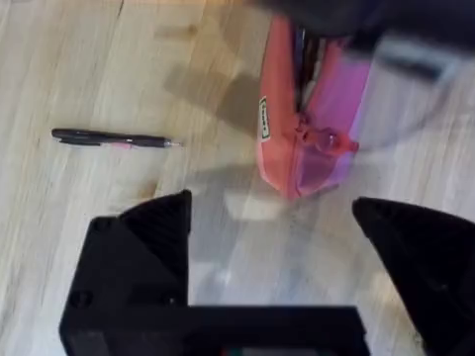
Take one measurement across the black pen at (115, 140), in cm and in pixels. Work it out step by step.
Real span ≈ 14.1 cm
Endpoints: (51, 135), (180, 146)
Span in the image = √((180 − 51)² + (146 − 135)²) = 129 px
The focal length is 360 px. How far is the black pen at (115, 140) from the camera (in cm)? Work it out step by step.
Depth = focal length × real span / span in the image = 360 × 14.1 / 129 = 39.3 cm
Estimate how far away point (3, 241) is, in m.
0.40
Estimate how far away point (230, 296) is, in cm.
34.8
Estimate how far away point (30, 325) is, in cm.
39.0
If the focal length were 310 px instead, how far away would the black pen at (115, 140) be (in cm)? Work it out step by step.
Depth = focal length × real span / span in the image = 310 × 14.1 / 129 = 33.9 cm
